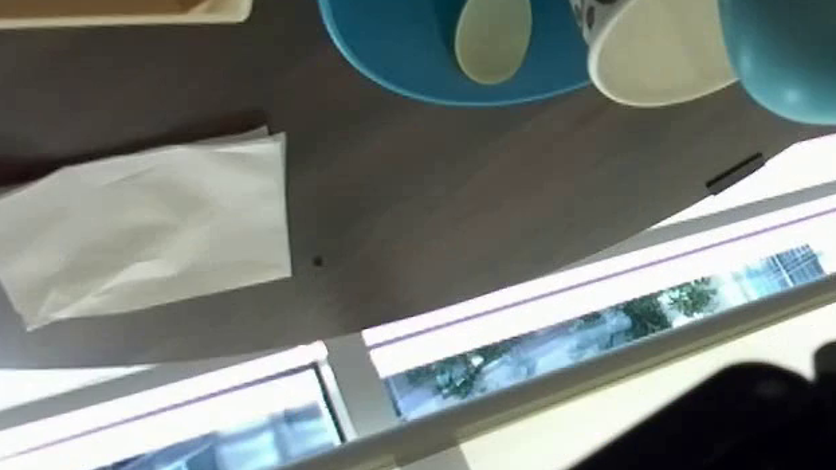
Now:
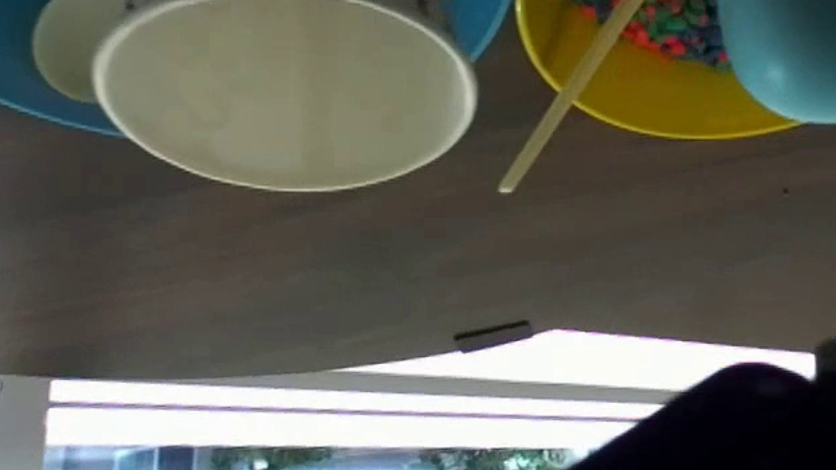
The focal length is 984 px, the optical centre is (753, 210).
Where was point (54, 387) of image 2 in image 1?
[366, 335]
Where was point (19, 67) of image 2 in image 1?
[449, 72]
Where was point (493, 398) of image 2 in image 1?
[699, 234]
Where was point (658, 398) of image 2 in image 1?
[832, 190]
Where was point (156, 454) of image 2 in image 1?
[458, 363]
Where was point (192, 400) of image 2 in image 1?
[469, 313]
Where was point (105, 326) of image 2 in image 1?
[455, 262]
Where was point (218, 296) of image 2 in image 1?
[531, 210]
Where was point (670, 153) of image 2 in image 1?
out of view
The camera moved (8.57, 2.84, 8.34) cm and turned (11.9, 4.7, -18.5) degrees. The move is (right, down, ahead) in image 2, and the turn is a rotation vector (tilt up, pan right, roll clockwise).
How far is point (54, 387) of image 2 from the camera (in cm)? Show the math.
In image 1: (366, 335)
Lens distortion: small
Without the rotation = (366, 335) rotated by (-11.9, -4.7, 18.5) degrees = (199, 401)
Shift in x = 199 − 54 = 145 px
Pixels from centre = 199 − 753 = -554 px
Depth = (focal length × move right − pixels from centre × move ahead) / shift = (984 × 8.57 − (-554) × 8.34) / 145 = (8432.88 − (-4620.36)) / 145 = 13053.24 / 145 = 90.0 cm
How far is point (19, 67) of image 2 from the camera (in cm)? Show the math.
In image 1: (449, 72)
Lens distortion: small
Without the rotation = (449, 72) rotated by (-11.9, -4.7, 18.5) degrees = (393, 170)
Shift in x = 393 − 19 = 374 px
Pixels from centre = 393 − 753 = -360 px
Depth = (focal length × move right − pixels from centre × move ahead) / shift = (984 × 8.57 − (-360) × 8.34) / 374 = (8432.88 − (-3002.4)) / 374 = 11435.28 / 374 = 30.6 cm
